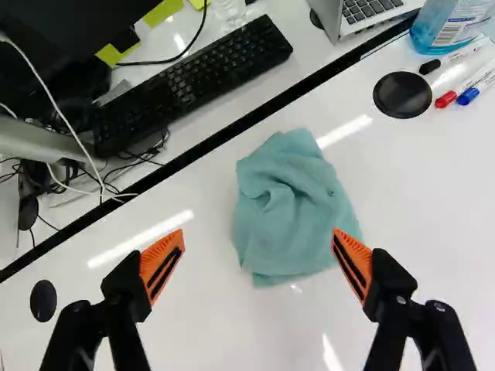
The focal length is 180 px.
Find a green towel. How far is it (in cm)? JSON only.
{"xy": [290, 209], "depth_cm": 27.8}
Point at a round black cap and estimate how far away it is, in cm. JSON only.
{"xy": [402, 94], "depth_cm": 30.7}
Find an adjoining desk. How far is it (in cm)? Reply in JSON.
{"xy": [174, 143], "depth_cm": 38.2}
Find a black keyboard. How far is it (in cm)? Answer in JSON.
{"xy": [193, 85], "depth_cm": 36.2}
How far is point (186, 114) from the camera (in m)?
0.389
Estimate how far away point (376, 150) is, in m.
0.303
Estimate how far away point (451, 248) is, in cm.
25.7
